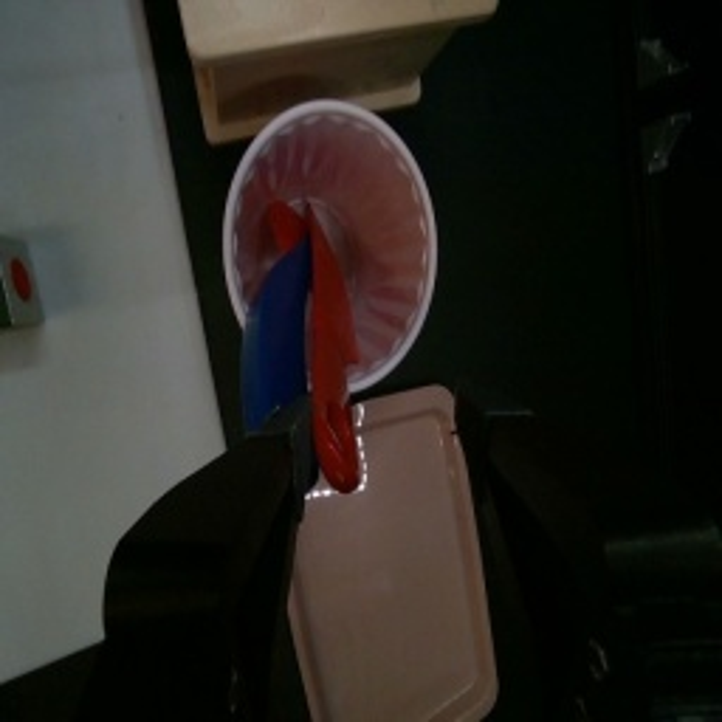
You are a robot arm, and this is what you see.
what depth is the spot at (647, 86) at
[A] 19.5 cm [B] 37.5 cm
-> [B]
Tell me if the spot at (373, 447) is nearer to the camera than 80 cm.
[A] Yes [B] No
-> [A]
Let me know the depth of the spot at (500, 376).
[A] 35.9 cm [B] 139.0 cm [C] 18.2 cm [D] 70.6 cm
-> [A]
How much is the distance from the spot at (235, 393) to the spot at (500, 376)?
[A] 6.4 cm [B] 3.6 cm [C] 11.5 cm [D] 20.7 cm
-> [D]
Could you tell me how far apart the spot at (534, 396) and the spot at (489, 604) really are?
[A] 13.9 cm [B] 6.6 cm
-> [A]
how far is the spot at (373, 447) from the spot at (286, 695) in real life
[A] 15.7 cm [B] 26.7 cm
-> [A]
Let me know whether the spot at (534, 396) is farther from the camera than 23 cm.
[A] No [B] Yes
-> [B]
Estimate the camera's range to the spot at (489, 604).
[A] 24.8 cm [B] 16.4 cm [C] 37.6 cm [D] 10.8 cm
-> [C]
